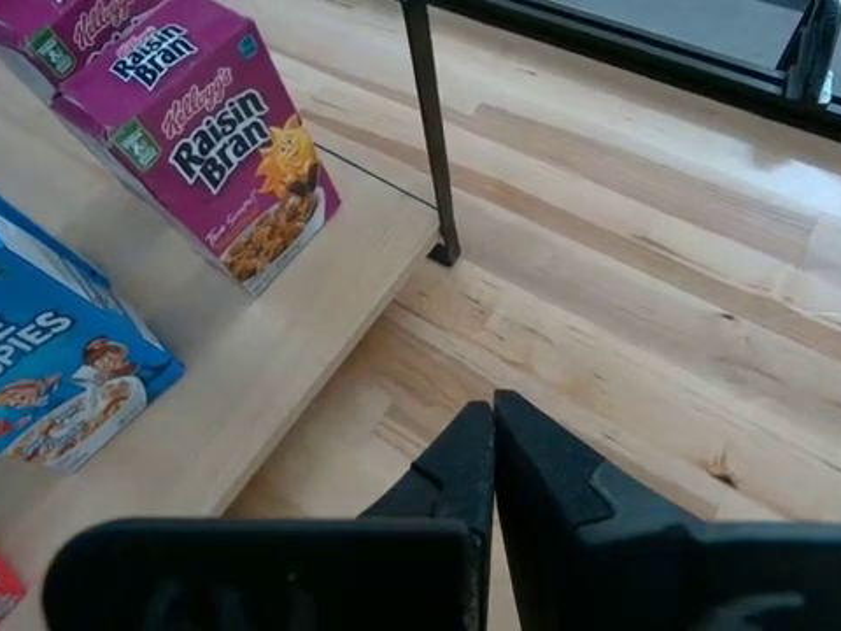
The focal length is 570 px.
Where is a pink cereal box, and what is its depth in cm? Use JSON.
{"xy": [183, 111], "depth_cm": 21.5}
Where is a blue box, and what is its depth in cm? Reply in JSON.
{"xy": [18, 365], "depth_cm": 21.6}
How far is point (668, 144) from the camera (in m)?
0.369
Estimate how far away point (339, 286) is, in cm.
30.3
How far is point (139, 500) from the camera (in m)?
0.268
